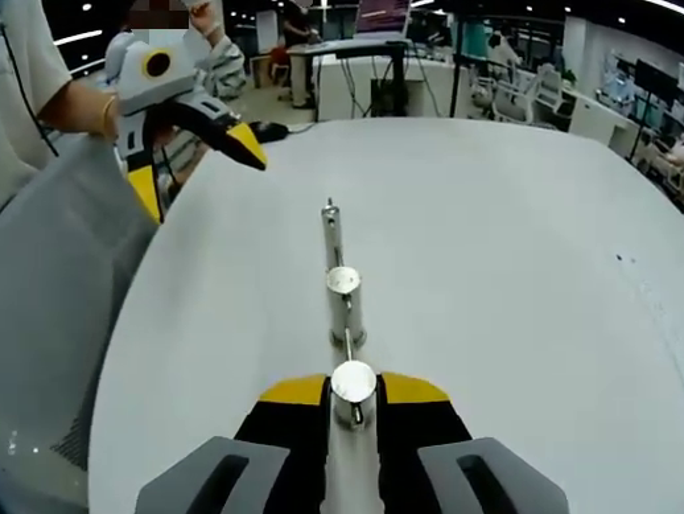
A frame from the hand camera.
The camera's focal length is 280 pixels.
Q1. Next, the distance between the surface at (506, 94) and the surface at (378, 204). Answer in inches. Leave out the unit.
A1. 89.4

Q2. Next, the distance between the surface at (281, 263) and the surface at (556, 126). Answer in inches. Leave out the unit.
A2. 152.2

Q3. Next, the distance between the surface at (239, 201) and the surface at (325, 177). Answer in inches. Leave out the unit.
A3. 4.6

